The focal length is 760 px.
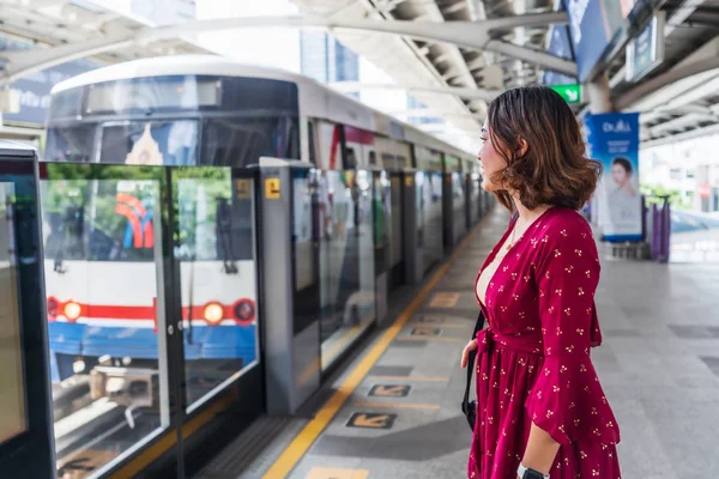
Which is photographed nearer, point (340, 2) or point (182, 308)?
point (182, 308)

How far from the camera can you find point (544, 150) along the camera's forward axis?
182cm

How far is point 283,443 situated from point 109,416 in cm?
108

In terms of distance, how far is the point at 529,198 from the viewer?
6.11ft

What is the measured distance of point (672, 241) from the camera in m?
18.0

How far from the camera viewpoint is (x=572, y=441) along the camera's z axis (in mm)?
1823

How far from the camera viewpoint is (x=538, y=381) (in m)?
1.78

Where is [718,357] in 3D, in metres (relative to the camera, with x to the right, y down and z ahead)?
(3.07, 1.01, 6.54)

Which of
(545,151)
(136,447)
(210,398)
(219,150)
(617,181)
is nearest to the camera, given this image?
(545,151)

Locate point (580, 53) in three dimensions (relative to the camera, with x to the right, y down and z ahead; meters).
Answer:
(3.38, -2.85, 11.70)

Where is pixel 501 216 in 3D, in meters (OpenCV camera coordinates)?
(5.58, -0.92, 30.05)

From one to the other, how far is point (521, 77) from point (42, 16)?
15.2m

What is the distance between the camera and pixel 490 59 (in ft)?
59.4

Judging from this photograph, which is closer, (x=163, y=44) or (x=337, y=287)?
(x=337, y=287)

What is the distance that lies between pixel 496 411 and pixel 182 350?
261 cm

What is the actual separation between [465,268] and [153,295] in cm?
934

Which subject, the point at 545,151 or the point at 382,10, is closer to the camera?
the point at 545,151

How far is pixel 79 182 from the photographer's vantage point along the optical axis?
436 cm

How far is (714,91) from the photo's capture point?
1922 centimetres

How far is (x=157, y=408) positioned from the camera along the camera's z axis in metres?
4.43

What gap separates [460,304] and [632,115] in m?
6.29

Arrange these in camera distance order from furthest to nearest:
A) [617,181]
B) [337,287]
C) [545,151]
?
[617,181] → [337,287] → [545,151]

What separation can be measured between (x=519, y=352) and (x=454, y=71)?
2425 cm
